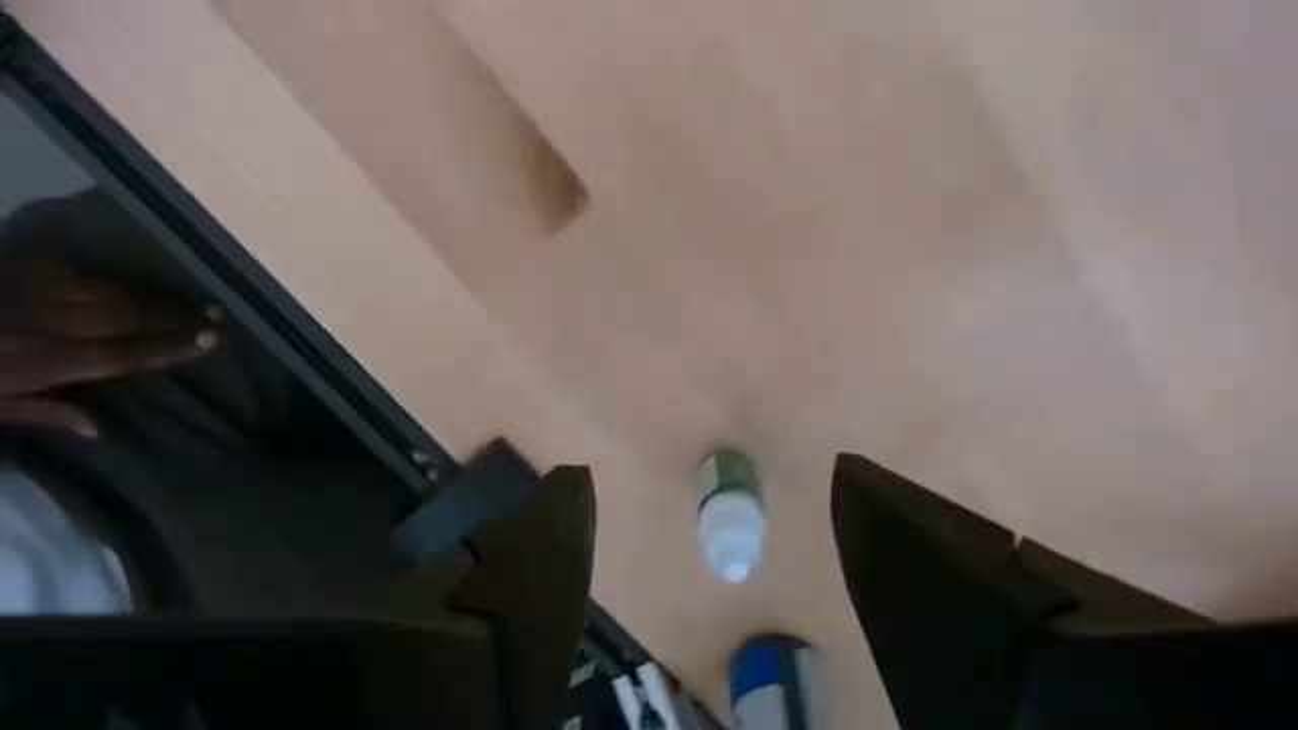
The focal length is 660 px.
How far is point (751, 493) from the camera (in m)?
0.186
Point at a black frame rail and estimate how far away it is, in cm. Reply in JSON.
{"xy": [321, 368], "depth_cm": 19.8}
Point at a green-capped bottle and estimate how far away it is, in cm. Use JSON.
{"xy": [731, 518], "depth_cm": 17.7}
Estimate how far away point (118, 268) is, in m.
0.193
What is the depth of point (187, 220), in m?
0.187
